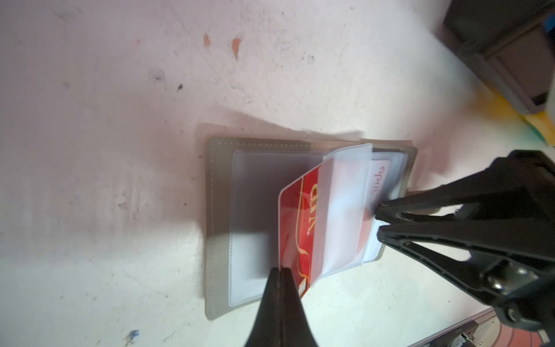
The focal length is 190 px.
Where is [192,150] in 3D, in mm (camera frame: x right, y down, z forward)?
(-41, -9, 93)

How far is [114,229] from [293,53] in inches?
4.57

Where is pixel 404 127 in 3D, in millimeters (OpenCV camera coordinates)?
(94, -30, 146)

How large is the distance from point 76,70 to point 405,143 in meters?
0.19

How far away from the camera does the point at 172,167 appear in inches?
3.61

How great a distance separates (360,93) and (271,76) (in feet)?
0.19

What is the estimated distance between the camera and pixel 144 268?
0.334ft

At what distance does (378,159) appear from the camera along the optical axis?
0.445 feet

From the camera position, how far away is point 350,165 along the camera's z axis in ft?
0.41

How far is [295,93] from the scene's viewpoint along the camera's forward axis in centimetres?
10.3

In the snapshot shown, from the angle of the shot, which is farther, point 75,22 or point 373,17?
point 373,17

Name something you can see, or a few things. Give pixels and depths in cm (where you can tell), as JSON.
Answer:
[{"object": "red card", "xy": [297, 224], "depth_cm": 10.8}, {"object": "clear plastic pocket", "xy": [346, 204]}]

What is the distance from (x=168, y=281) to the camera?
110mm

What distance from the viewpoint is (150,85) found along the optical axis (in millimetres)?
78

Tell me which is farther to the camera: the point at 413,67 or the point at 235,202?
the point at 413,67

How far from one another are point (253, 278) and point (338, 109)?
0.372 ft

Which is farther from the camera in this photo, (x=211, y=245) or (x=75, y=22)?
(x=211, y=245)

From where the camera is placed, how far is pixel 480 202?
0.12 m
